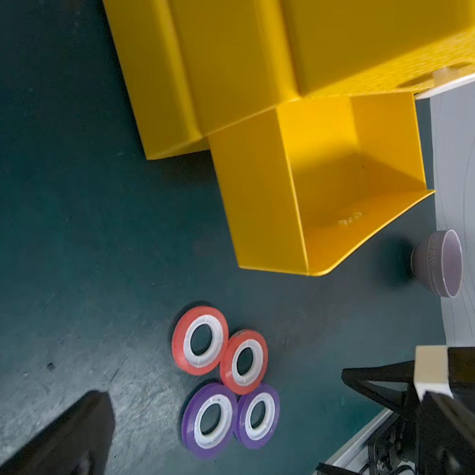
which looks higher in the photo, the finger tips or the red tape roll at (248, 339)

The red tape roll at (248, 339)

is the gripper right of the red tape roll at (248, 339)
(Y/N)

Y

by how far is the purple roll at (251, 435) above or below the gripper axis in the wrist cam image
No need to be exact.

8 in down

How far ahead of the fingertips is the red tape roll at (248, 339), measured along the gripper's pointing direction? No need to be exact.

6 in

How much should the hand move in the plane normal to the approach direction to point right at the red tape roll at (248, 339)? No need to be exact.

1 in left; 5 in down

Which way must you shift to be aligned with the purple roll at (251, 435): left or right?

Left

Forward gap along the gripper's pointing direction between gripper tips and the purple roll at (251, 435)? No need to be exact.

5 in

